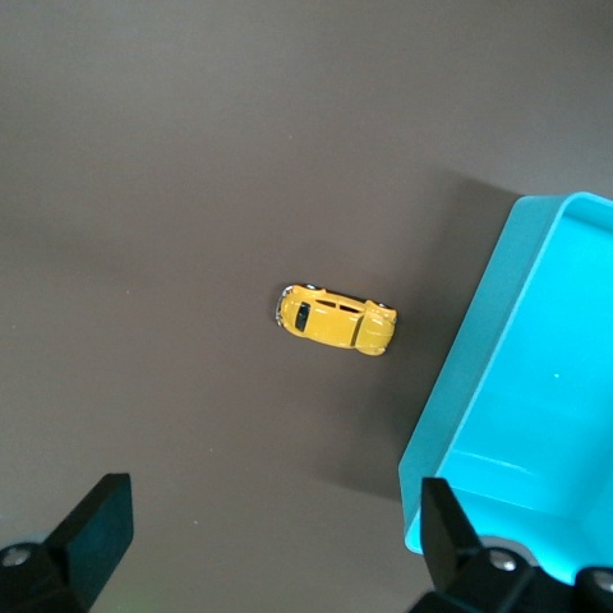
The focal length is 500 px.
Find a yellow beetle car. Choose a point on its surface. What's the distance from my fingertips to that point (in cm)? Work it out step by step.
Where the fingertips would meet: pixel (280, 488), depth ≈ 16.4 cm
Yellow beetle car: pixel (314, 313), depth ≈ 43.5 cm
Forward = object depth − fingertip depth = 43.5 − 16.4 = 27.1 cm
Right of the fingertips ≈ 1.2 cm
Down from the fingertips ≈ -5.5 cm
Total distance = √(forward² + right² + down²) = √(27.1² + 1.2² + (-5.5)²) = 27.7 cm
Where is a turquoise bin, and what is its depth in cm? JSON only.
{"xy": [570, 420], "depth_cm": 49.5}
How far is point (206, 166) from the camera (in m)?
0.423
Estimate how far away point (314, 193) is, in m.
0.431
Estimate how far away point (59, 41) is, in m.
0.394
